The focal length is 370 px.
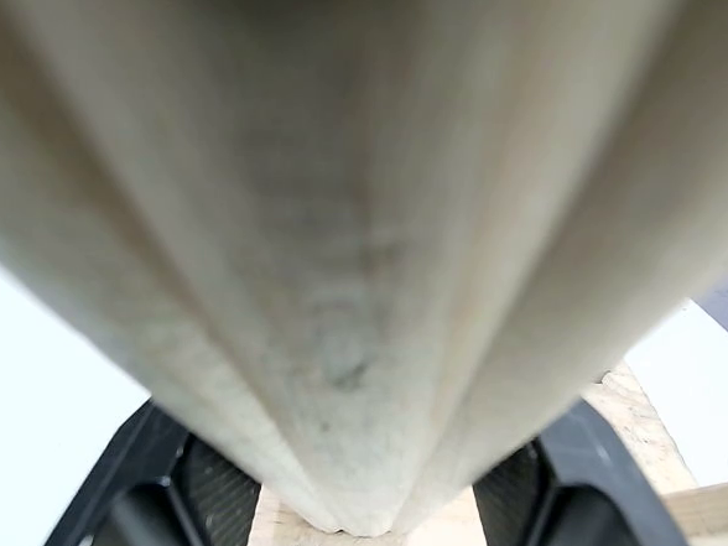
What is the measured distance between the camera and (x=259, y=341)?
49 mm

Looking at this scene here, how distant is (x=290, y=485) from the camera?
2.60 inches

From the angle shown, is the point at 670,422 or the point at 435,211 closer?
the point at 435,211

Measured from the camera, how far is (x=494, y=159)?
39 millimetres

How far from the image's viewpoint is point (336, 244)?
0.137ft

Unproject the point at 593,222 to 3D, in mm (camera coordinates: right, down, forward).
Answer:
(25, -6, 42)

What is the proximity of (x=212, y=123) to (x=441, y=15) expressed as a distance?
0.023m

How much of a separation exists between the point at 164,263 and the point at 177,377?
0.71 inches

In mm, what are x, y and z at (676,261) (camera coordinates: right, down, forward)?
(36, -1, 43)

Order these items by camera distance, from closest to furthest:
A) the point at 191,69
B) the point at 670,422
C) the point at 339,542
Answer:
the point at 191,69 < the point at 339,542 < the point at 670,422

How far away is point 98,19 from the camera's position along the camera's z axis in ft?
0.115

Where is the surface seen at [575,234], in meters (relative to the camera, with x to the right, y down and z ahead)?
(0.024, -0.004, 0.043)

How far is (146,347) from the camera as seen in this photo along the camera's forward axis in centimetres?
4.9

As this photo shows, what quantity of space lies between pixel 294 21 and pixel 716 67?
39 mm

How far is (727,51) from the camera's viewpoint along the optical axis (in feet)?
0.113

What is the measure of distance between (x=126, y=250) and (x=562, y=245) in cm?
4.9

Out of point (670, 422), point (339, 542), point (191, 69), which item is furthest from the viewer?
point (670, 422)

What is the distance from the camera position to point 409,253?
4.2 centimetres

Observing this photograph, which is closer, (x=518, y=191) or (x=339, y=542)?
(x=518, y=191)

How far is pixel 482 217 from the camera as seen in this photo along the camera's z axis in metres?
0.041

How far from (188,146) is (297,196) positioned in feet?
0.039

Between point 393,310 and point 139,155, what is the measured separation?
0.032m

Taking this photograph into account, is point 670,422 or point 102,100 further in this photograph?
point 670,422
